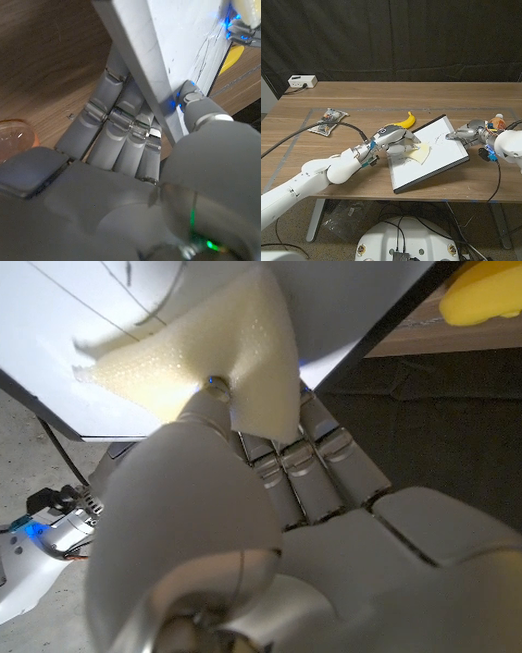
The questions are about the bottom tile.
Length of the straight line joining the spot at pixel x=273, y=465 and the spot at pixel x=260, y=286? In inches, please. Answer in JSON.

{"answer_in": 2.7}

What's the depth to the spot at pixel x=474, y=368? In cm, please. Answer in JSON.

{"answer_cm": 49.9}

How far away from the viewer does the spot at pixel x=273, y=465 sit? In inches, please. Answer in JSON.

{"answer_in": 4.7}

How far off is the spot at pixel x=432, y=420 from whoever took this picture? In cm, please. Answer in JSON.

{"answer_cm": 57.1}

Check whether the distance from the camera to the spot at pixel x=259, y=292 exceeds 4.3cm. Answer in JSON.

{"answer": true}

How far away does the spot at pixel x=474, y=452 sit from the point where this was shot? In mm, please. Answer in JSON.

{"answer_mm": 503}

